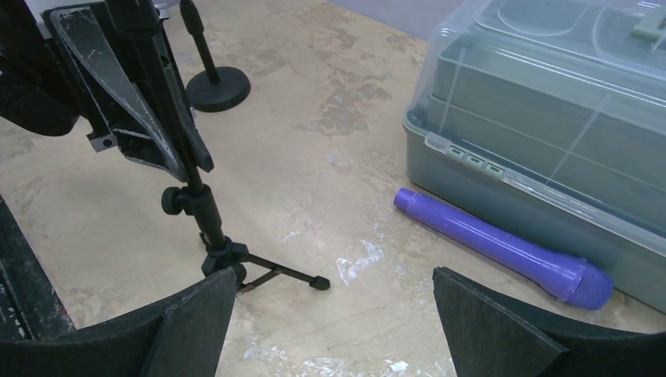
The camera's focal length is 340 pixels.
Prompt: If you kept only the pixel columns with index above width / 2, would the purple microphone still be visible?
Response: Yes

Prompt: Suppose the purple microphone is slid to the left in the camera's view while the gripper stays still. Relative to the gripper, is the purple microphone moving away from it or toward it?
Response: Toward it

